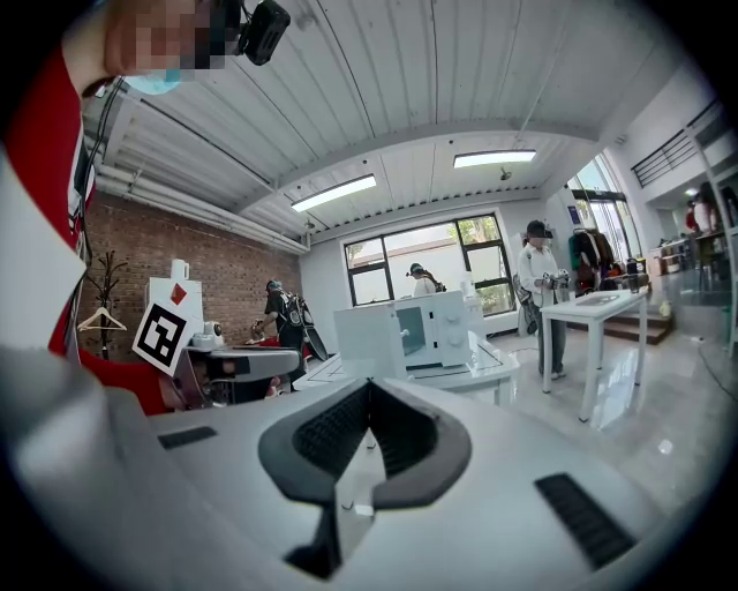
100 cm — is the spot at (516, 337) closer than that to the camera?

no

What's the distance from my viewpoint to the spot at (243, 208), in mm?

2122 mm

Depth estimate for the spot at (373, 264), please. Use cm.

382.0 cm

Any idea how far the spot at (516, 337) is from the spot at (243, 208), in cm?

500.7 cm

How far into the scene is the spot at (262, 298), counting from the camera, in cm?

284.9 cm

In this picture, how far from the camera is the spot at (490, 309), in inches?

126.8 in

